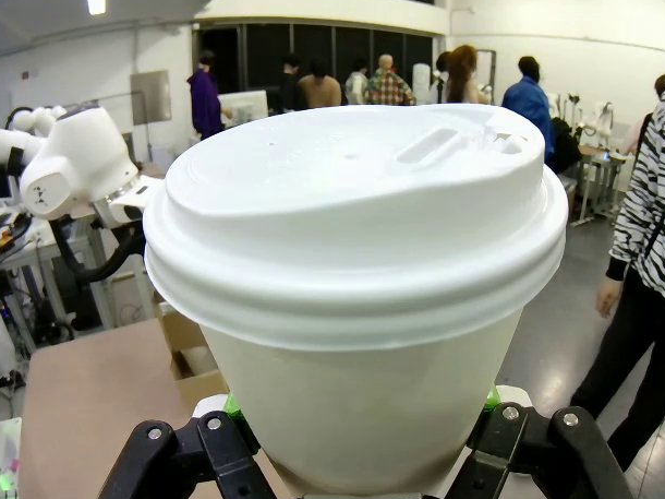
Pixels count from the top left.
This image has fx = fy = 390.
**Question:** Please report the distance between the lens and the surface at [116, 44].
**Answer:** about 485 cm

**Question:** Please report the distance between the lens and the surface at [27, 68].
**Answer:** about 425 cm

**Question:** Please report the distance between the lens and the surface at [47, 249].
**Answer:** about 171 cm

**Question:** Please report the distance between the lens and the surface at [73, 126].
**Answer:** about 44 cm

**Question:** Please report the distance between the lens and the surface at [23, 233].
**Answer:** about 180 cm

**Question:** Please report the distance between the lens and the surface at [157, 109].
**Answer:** about 557 cm

